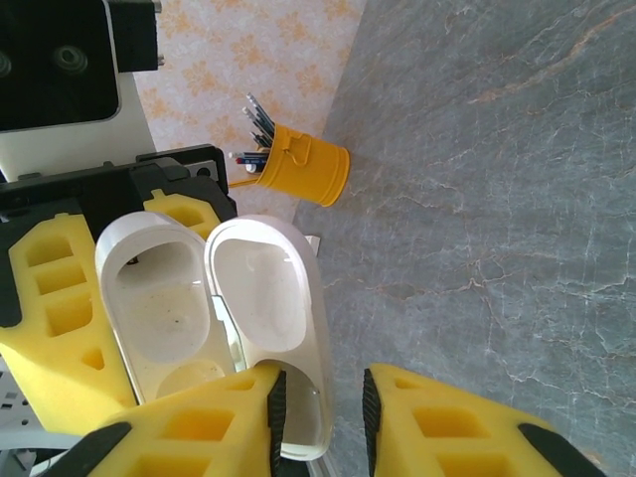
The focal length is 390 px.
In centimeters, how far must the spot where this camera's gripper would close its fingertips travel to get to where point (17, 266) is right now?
8.4

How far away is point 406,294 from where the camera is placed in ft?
1.206

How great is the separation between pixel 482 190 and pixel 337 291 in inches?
9.25

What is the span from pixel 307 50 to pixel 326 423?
732mm

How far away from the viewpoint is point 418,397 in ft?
0.235

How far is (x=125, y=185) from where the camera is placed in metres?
0.138

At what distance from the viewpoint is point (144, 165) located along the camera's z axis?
5.52 inches

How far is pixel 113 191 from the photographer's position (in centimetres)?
13.6

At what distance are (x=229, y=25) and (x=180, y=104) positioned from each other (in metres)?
0.158

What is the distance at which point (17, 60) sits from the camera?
103 mm

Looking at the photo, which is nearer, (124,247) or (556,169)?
(124,247)

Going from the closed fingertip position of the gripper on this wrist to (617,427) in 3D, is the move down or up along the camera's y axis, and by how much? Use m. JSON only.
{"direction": "down", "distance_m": 0.062}

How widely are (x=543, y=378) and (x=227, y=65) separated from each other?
2.147 ft

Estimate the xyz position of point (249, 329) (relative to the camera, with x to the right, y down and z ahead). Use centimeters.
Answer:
(-1.5, 2.0, 8.3)

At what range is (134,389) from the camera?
82mm

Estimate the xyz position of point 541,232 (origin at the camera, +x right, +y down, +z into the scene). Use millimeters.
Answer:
(147, -2, 258)

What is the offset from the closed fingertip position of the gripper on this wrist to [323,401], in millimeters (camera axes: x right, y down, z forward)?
(0, 1, -10)

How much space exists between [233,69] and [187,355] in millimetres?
684

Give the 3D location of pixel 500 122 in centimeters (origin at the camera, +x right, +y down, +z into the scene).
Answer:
(14.5, -9.2, 31.5)

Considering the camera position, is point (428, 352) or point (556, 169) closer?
point (556, 169)

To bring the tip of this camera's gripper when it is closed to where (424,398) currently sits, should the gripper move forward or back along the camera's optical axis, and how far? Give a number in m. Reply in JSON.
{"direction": "back", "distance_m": 0.022}

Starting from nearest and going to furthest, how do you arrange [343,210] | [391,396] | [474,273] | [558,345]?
[391,396] < [558,345] < [474,273] < [343,210]

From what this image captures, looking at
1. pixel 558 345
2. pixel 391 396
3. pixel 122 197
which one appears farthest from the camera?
pixel 558 345

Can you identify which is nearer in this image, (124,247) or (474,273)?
(124,247)

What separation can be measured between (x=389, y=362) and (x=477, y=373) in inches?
4.16

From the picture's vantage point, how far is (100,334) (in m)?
0.091

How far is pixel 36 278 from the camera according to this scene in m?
0.098
